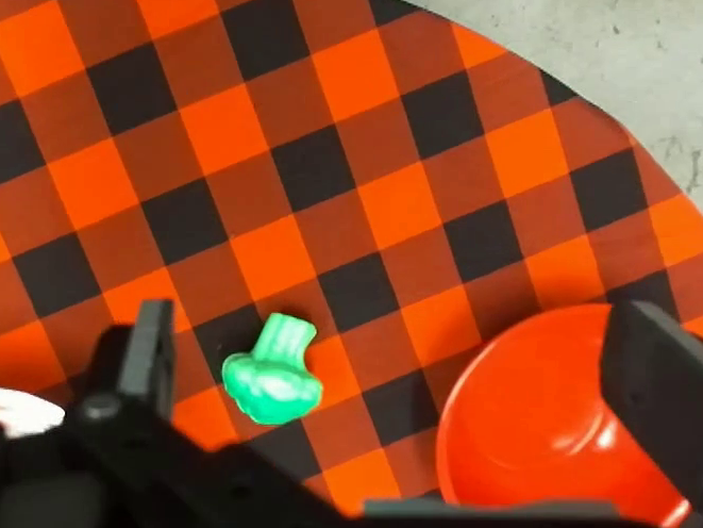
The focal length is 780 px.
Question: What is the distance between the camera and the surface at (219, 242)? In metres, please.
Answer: 0.453

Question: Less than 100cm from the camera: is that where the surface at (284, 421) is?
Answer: yes

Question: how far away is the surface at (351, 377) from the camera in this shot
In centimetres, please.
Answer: 49.0

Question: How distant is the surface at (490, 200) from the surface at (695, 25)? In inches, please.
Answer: 33.7

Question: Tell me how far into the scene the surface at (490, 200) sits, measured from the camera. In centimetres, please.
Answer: 47.9

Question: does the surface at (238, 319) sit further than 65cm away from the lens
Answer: no

